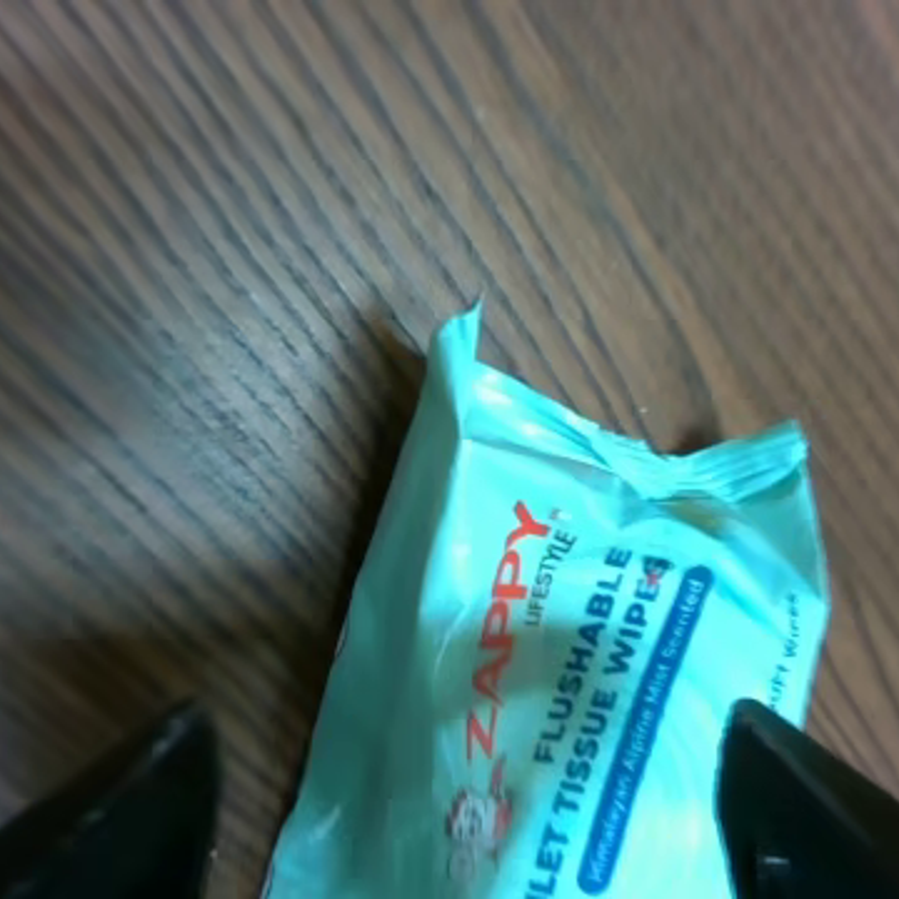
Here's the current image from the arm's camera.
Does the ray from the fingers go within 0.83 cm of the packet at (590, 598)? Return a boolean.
false
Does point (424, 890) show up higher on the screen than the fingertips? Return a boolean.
false
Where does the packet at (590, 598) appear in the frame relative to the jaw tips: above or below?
above
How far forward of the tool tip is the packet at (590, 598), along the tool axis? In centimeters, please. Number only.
1.9
